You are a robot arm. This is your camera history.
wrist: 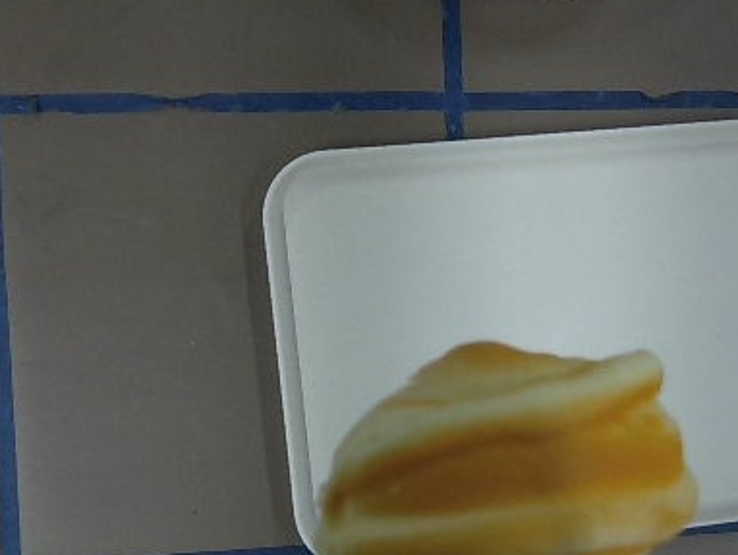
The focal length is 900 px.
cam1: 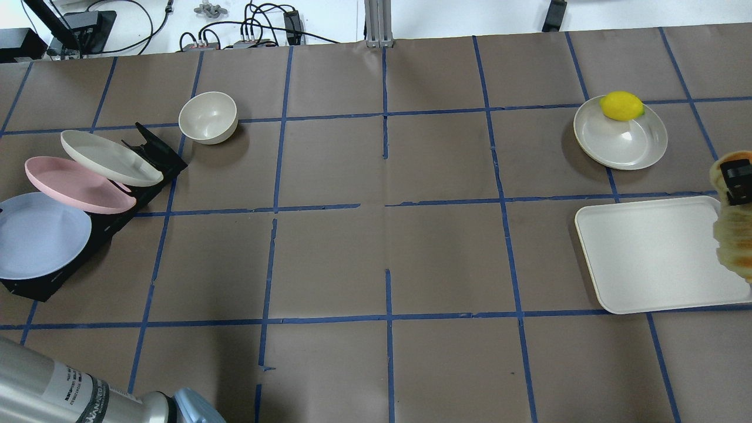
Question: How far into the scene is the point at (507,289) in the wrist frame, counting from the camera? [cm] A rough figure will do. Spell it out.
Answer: Forty-eight centimetres.

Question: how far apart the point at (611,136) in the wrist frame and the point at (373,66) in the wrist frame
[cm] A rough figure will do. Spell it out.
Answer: Thirteen centimetres.

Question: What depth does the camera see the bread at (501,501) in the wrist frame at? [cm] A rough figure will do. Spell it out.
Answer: Twelve centimetres.

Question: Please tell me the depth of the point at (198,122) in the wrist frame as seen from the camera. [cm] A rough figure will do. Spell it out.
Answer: Forty-eight centimetres.

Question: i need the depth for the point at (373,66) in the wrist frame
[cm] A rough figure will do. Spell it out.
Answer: Forty-eight centimetres.

